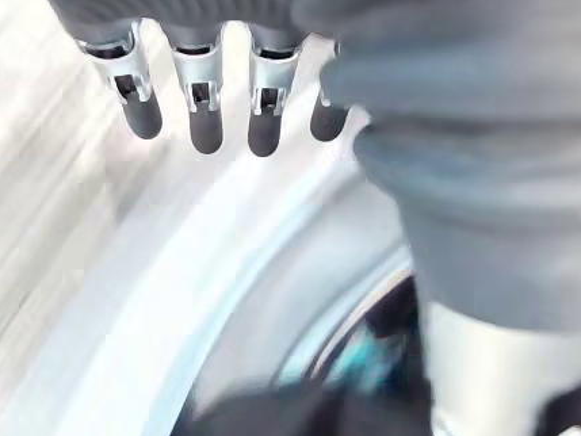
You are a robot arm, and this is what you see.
In this image, which is closer: the spot at (x=276, y=420) or the spot at (x=542, y=39)?
Options: the spot at (x=276, y=420) | the spot at (x=542, y=39)
the spot at (x=542, y=39)
How far are the spot at (x=343, y=129) and the spot at (x=532, y=362) from each other?
Options: 0.9 inches | 2.0 inches | 4.4 inches | 0.4 inches
4.4 inches
What's the distance from my viewpoint to the spot at (x=443, y=320)?
Options: 2.3 inches | 4.3 inches
4.3 inches
Using depth, how far is the spot at (x=276, y=420) from the spot at (x=489, y=42)?
Options: 6.4 inches | 3.9 inches | 10.4 inches
6.4 inches
